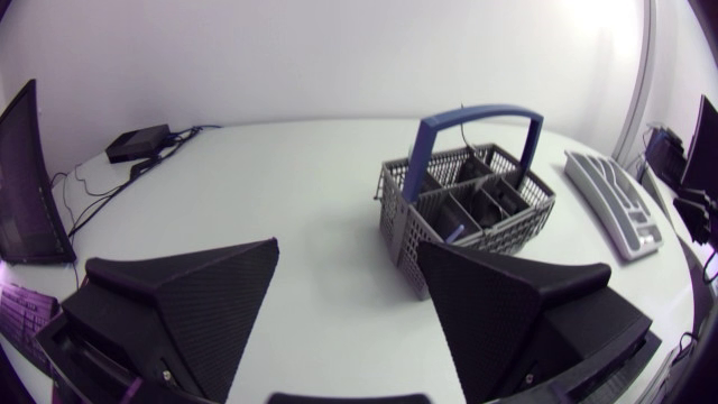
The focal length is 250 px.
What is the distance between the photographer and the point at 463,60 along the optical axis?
62.9 centimetres

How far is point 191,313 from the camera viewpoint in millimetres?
48

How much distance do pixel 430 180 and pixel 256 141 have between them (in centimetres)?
47.3

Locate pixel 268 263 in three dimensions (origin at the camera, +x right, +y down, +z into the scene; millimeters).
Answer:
(-32, 32, 95)

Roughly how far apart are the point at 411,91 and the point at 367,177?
352 millimetres

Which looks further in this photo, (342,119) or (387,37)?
(342,119)

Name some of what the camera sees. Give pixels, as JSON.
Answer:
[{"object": "organizer", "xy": [611, 202]}, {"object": "basket", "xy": [466, 208]}]

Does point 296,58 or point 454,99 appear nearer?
point 296,58

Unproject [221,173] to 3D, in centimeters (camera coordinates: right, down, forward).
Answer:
(-28.0, -2.2, 51.3)

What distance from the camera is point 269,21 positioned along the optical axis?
0.544 meters

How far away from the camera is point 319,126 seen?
0.686 m

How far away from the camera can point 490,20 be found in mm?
544

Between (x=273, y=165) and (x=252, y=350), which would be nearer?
(x=252, y=350)

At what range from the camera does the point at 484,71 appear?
647 millimetres

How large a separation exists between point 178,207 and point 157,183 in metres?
0.142

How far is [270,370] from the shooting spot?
8.52 inches

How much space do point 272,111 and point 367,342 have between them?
650 millimetres

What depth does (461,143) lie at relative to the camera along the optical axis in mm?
620
